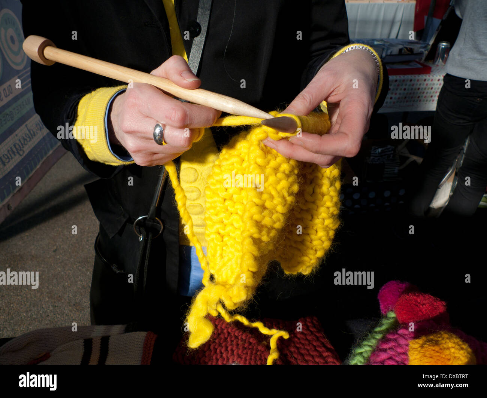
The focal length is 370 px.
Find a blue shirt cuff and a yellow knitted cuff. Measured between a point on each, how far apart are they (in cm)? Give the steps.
Blue shirt cuff: pixel (106, 129), depth ≈ 44.6 cm
Yellow knitted cuff: pixel (96, 125), depth ≈ 44.5 cm
Offset in the image plane ≈ 1.3 cm
Depth offset = 44.6 − 44.5 = 0.1 cm
Distance = √(offset in the image plane² + depth offset²) = √(1.3² + 0.1²) = 1.3 cm
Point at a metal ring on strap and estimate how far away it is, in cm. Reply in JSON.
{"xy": [146, 217], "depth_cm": 55.6}
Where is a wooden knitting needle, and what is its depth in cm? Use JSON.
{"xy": [127, 76], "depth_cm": 41.3}
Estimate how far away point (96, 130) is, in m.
0.447
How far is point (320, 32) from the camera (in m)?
0.580
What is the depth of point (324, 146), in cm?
42.6
